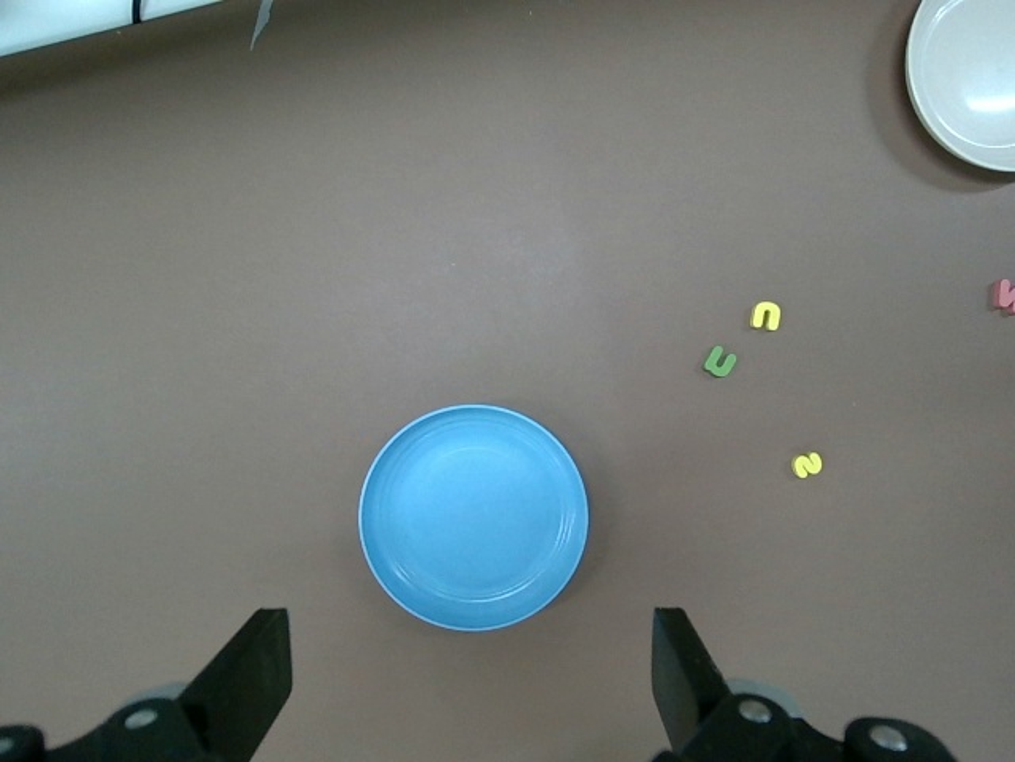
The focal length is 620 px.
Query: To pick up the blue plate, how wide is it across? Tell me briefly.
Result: The width across the blue plate works out to 197 mm.
